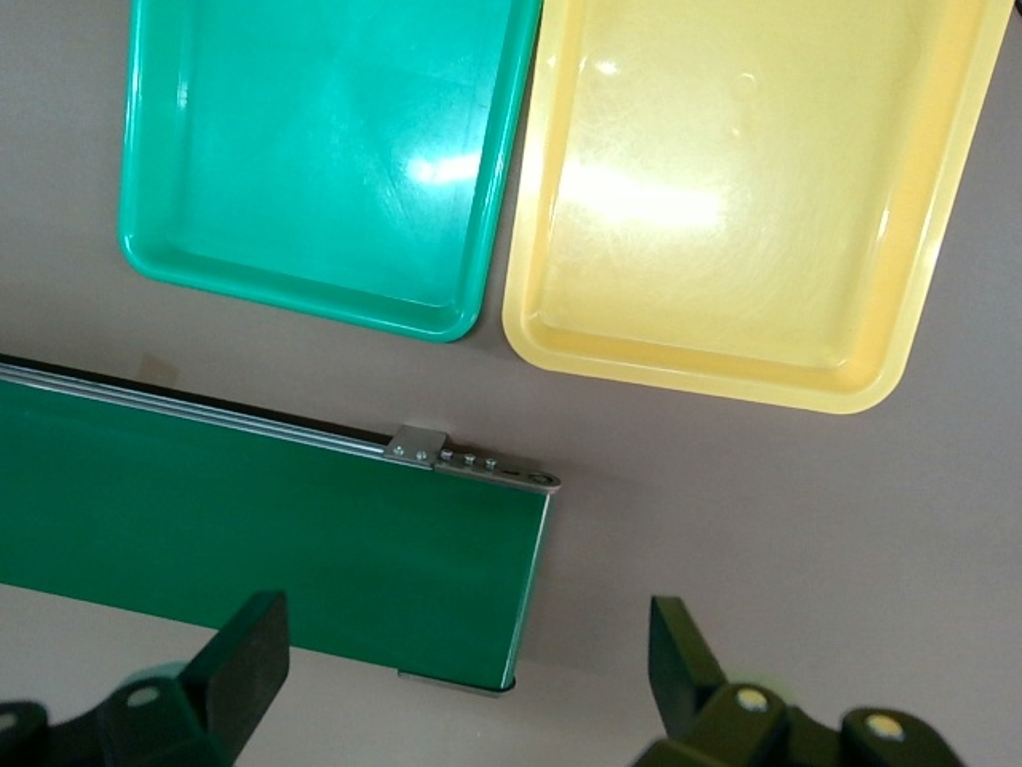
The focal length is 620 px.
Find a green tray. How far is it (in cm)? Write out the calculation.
Location: (316, 144)
Endpoints: (125, 150), (504, 171)
Size in the image = sqrt((504 - 125)^2 + (171 - 150)^2) = 380 px
True size: about 25.2 cm
Depth = focal length * true size / size in the image = 620 * 25.2 / 380 = 41.1 cm
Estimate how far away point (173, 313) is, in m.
0.45
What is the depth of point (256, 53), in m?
0.41
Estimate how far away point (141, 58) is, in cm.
39.3
